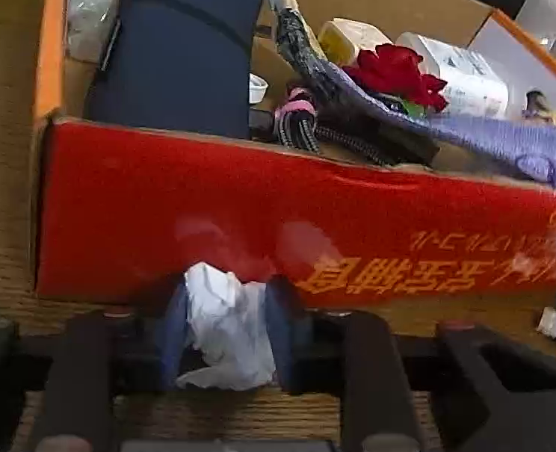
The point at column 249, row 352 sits 15 cm from the camera.
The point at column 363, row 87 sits 29 cm from the camera.
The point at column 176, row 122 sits 20 cm from the camera.
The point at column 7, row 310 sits 16 cm from the camera.
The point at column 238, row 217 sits 15 cm from the camera.
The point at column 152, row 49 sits 20 cm from the camera.
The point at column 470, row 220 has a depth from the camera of 18 cm.
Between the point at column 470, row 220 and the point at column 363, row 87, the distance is 13 cm.
